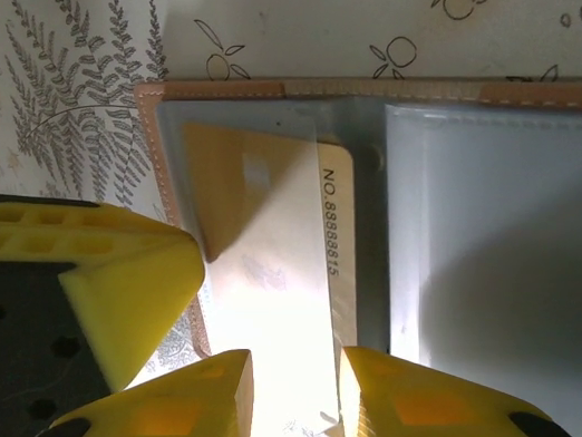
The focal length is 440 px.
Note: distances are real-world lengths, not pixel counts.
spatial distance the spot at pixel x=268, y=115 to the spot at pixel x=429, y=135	1.5 inches
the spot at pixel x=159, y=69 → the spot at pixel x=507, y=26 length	3.8 inches
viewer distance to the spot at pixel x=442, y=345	3.7 inches
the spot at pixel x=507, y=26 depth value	2.7 inches
